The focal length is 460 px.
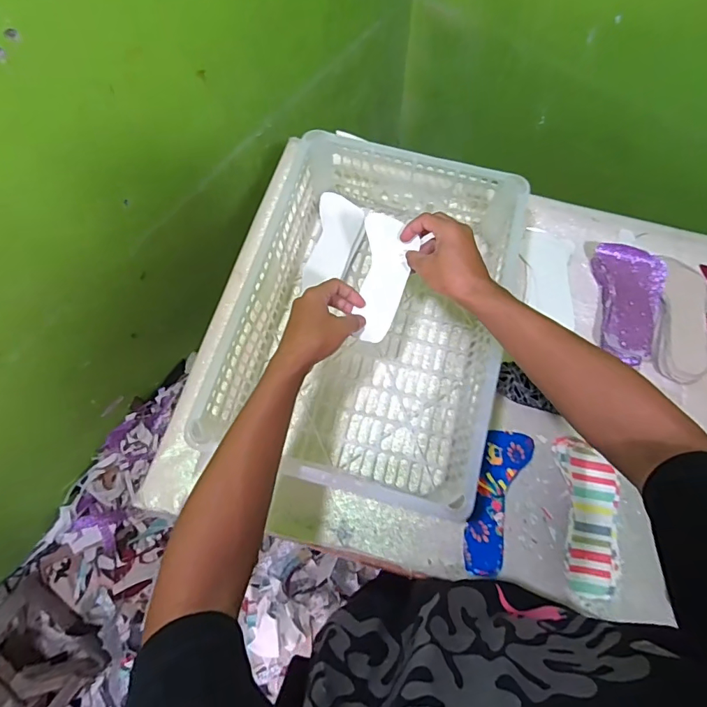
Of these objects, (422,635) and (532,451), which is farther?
(532,451)

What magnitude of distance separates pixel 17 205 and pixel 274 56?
49.6 cm

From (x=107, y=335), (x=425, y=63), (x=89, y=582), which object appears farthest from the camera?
(x=89, y=582)

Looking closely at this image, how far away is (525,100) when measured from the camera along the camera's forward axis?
1076 millimetres

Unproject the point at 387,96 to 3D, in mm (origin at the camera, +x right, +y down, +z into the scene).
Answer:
(101, -763, 1304)

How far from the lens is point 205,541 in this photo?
0.37 meters

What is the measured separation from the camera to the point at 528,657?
1.076 feet

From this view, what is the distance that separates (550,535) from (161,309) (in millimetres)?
862

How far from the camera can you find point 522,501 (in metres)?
0.62

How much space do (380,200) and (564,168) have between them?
0.75 meters

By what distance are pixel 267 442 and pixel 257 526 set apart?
68 mm

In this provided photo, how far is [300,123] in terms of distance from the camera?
978 mm

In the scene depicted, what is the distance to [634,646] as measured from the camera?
297 millimetres

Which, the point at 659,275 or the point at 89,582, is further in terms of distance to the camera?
the point at 89,582

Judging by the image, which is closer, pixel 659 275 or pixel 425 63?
pixel 659 275

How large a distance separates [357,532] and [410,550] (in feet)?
0.23

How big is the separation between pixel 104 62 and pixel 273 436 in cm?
54.9

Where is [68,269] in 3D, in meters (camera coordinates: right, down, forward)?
(-0.473, -0.143, 0.780)

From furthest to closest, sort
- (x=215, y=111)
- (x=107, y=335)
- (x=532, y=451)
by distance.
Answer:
(x=107, y=335) → (x=215, y=111) → (x=532, y=451)

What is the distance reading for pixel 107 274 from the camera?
0.85 metres

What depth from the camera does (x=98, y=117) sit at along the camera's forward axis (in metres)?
0.64

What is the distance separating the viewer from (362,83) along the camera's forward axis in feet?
3.57

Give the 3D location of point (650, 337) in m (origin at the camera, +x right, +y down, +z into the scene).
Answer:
(0.420, -0.024, 0.637)
